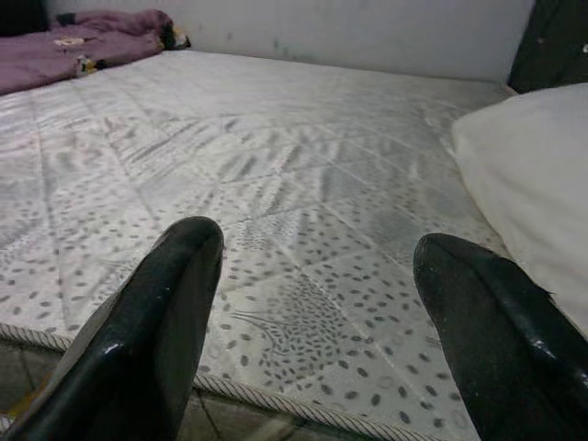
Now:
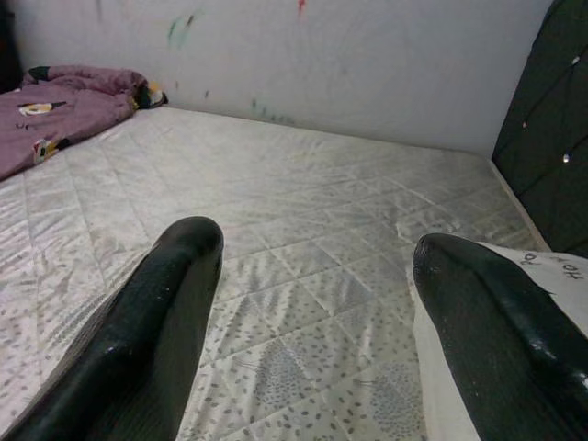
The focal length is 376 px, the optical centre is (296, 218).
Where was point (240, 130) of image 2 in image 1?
[264, 64]
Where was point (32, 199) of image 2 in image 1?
[84, 93]
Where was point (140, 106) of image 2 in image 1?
[165, 46]
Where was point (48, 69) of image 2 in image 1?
[74, 15]
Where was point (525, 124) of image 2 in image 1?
[541, 39]
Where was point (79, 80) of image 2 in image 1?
[106, 23]
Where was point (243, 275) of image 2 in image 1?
[292, 135]
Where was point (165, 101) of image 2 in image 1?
[189, 45]
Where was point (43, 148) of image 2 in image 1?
[84, 64]
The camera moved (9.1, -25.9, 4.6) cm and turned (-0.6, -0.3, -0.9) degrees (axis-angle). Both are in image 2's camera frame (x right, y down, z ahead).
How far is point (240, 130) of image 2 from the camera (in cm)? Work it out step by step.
Same point in image 1: (264, 64)
Lens distortion: small
Without the rotation = (264, 64) rotated by (0.6, 0.3, 0.9) degrees = (268, 59)
Shift in y = 59 - 130 = -71 px
Pixels from centre = 59 - 218 = -159 px
Depth = (focal length * move down - pixels from centre * move ahead) / shift = (376 * (-25.9) - (-159) * 4.6) / (-71) = (-9738.4 - (-731.4)) / (-71) = -9007 / (-71) = 126.9 cm
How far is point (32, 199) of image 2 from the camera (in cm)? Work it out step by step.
Same point in image 1: (84, 93)
Lens distortion: small
Without the rotation = (84, 93) rotated by (0.6, 0.3, 0.9) degrees = (88, 86)
Shift in y = 86 - 199 = -113 px
Pixels from centre = 86 - 218 = -132 px
Depth = (focal length * move down - pixels from centre * move ahead) / shift = (376 * (-25.9) - (-132) * 4.6) / (-113) = (-9738.4 - (-607.2)) / (-113) = -9131.2 / (-113) = 80.8 cm
